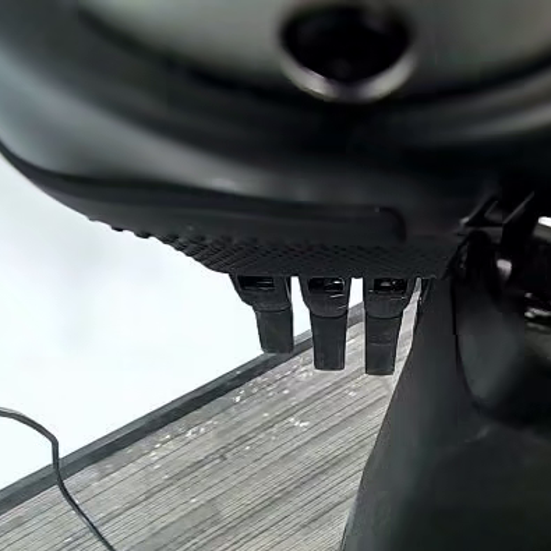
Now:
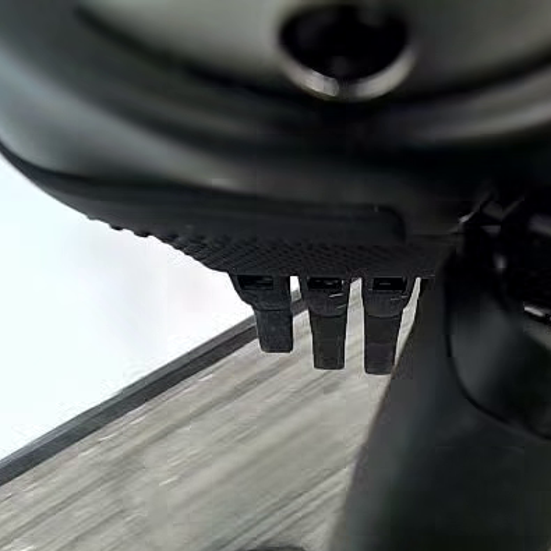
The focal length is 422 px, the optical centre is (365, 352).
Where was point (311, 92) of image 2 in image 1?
on the gripper
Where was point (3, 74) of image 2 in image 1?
on the gripper
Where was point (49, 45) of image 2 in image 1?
on the gripper
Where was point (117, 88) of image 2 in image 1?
on the gripper
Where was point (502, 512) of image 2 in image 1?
on the gripper
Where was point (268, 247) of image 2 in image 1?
on the gripper
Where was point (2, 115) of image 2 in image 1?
on the gripper
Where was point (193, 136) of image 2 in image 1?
on the gripper
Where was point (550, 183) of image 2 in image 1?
on the gripper
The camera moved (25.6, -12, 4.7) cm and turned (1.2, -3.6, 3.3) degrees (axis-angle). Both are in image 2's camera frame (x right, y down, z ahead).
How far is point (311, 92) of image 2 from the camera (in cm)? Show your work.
Match in image 1: it moves with the camera, so can't triangulate
Depth by eye: about 4.0 cm
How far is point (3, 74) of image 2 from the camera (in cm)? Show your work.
Match in image 1: it moves with the camera, so can't triangulate
Depth by eye: about 3.9 cm
